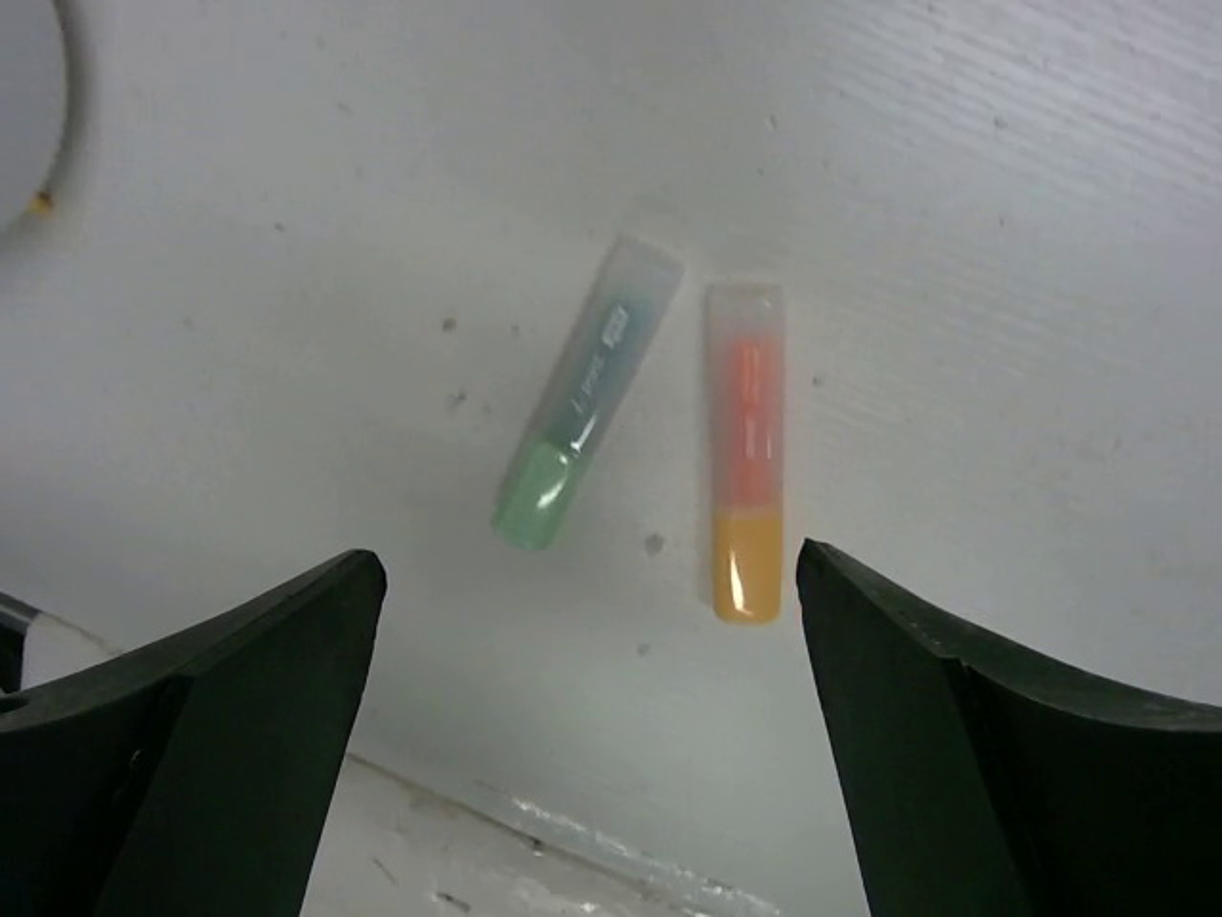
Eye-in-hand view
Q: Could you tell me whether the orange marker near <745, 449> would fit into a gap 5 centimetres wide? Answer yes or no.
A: Yes.
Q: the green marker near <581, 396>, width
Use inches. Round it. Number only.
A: 1
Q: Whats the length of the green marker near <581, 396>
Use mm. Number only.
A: 117
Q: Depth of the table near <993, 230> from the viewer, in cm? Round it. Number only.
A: 23
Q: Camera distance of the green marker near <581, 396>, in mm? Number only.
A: 258
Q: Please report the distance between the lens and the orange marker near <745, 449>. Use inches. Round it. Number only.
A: 10
